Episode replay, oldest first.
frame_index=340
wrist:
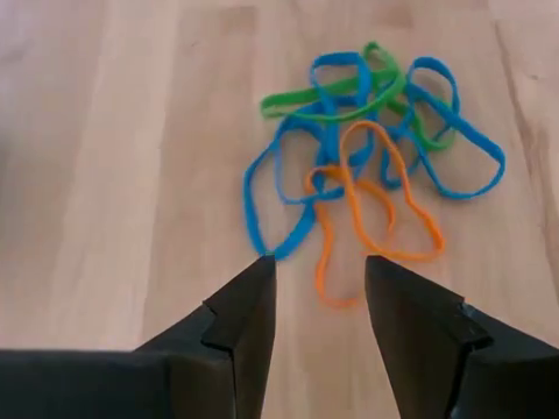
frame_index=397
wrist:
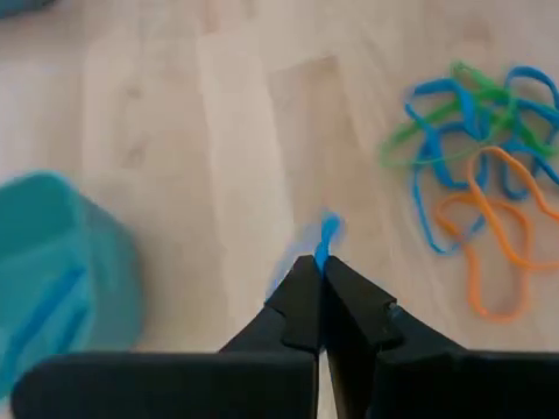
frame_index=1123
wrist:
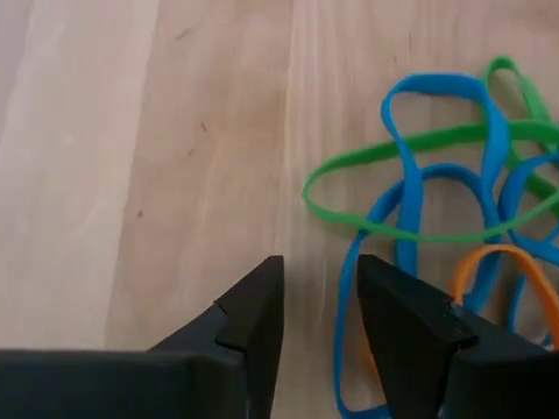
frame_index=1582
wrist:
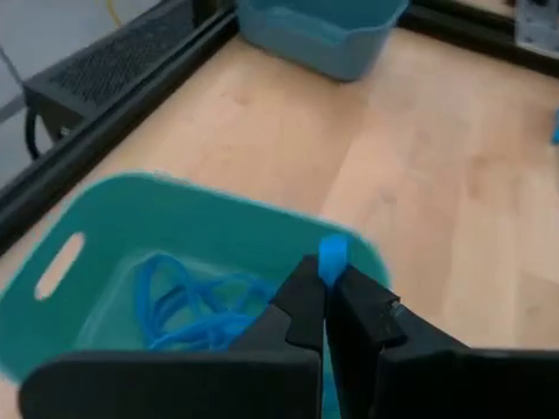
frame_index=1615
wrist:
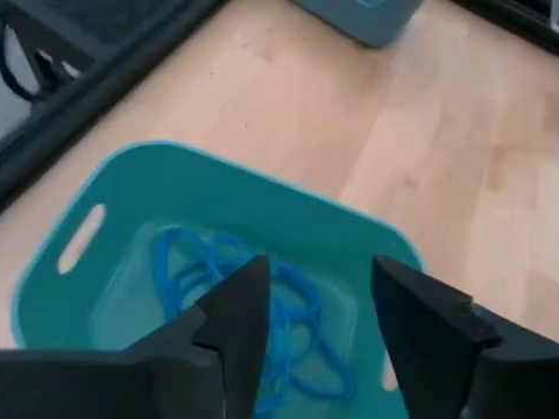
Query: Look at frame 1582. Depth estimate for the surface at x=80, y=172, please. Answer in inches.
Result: It's about 10.2 inches away.
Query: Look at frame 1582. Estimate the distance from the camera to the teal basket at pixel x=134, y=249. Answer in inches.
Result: Roughly 8.7 inches.
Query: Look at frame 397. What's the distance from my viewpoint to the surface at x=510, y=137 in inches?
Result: 8.0 inches, roughly.
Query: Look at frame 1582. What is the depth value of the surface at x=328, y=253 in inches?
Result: That's 3.9 inches.
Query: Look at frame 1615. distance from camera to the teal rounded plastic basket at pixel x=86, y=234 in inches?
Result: I'd estimate 6.8 inches.
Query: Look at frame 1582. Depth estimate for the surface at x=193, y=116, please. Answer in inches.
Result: Roughly 12.3 inches from the viewpoint.
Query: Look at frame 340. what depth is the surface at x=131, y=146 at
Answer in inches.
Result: Around 8.0 inches.
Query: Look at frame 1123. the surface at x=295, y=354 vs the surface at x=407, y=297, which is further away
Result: The surface at x=295, y=354 is deeper.
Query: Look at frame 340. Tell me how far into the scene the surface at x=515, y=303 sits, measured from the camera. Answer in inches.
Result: The surface at x=515, y=303 sits about 6.4 inches away.
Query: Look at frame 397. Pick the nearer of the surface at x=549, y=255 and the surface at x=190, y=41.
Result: Closer: the surface at x=549, y=255
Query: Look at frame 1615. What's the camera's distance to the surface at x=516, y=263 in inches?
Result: It's roughly 10.2 inches from the lens.
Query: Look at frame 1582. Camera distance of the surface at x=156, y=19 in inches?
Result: It's 35.2 inches away.
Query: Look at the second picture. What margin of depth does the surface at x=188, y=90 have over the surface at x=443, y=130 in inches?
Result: Roughly 2.1 inches farther from the camera.
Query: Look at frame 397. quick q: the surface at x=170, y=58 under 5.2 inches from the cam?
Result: no
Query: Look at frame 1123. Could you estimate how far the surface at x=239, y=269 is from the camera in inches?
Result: I'd say 4.3 inches.
